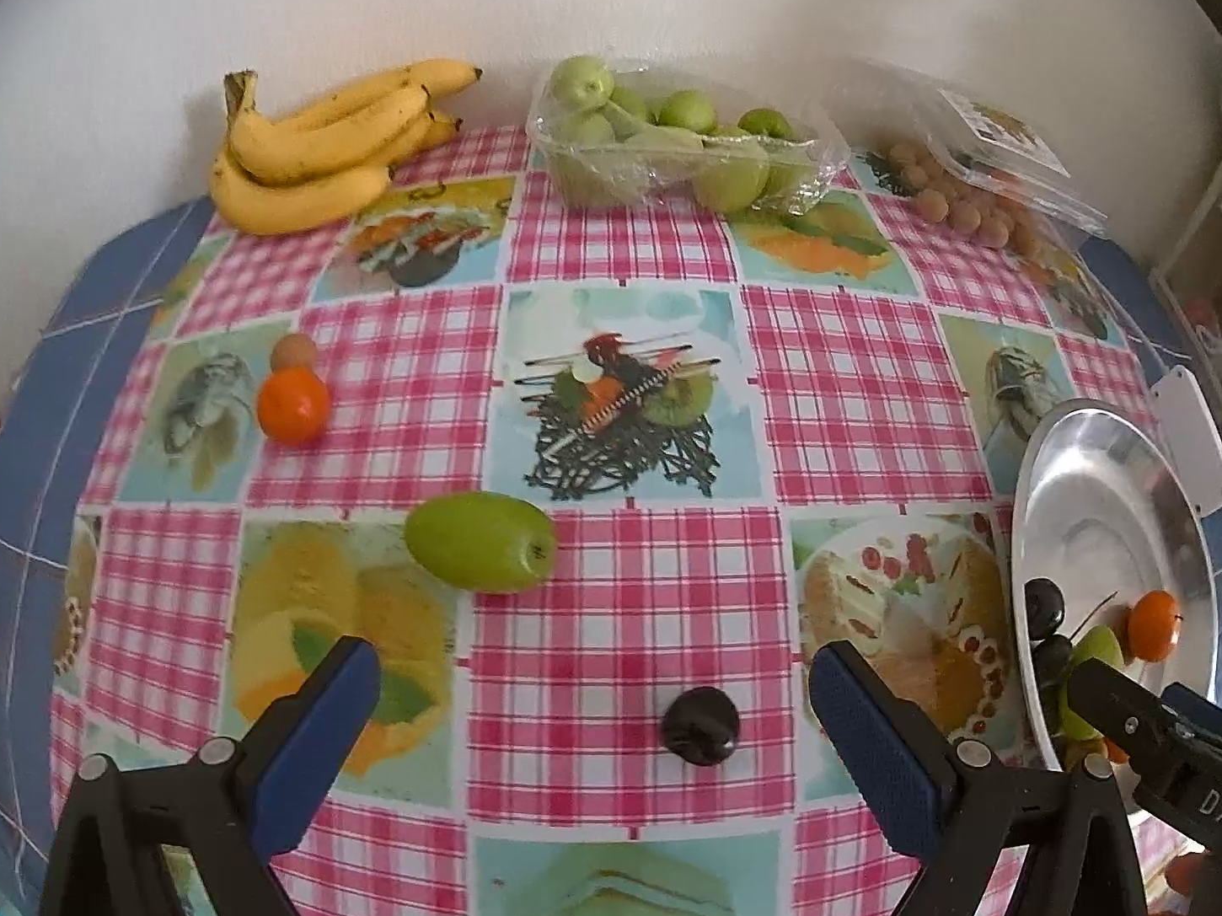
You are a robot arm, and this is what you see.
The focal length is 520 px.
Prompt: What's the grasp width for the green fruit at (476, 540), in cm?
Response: roughly 3.5 centimeters

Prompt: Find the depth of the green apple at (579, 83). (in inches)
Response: roughly 9.9 inches

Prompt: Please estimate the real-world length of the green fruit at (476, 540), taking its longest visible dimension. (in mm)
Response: roughly 55 millimeters

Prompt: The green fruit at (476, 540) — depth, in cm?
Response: roughly 17.1 centimeters

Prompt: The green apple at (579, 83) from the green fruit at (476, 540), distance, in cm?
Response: roughly 28.3 centimeters

